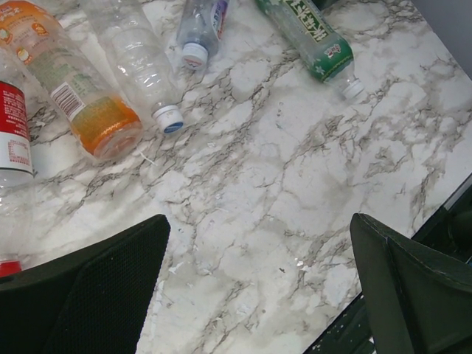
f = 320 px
If you were aiming the camera, would you swing it right or left to put the orange bottle at pixel (29,35) dead centre?
Left.
Suppose the orange bottle at pixel (29,35) stays put and the white-capped bottle at pixel (200,31) is blown toward it. Would the white-capped bottle at pixel (200,31) drift to the right in the photo?
No.
